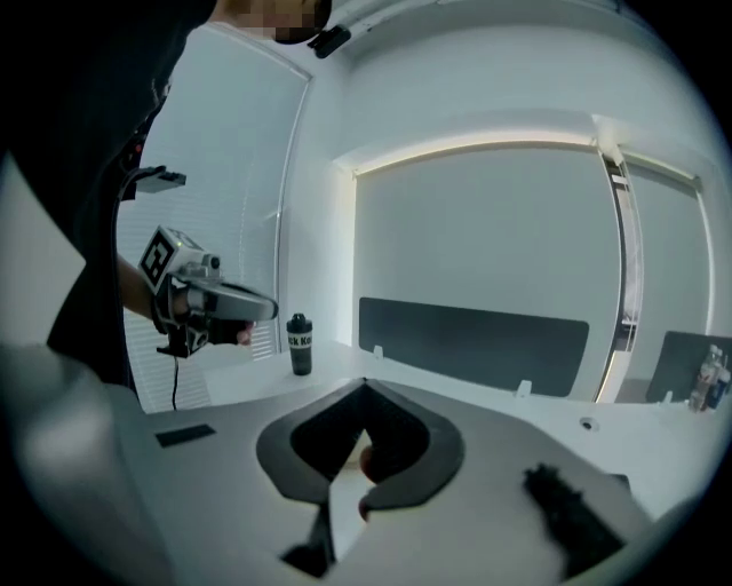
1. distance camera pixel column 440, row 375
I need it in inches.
21.3 in
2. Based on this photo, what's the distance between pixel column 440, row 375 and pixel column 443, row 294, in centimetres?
33.5 cm
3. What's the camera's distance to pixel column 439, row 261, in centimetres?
71.0 cm
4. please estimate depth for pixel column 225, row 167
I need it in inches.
18.7 in
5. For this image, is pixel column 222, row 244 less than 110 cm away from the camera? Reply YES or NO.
YES
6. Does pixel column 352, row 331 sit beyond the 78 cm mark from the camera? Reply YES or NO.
YES
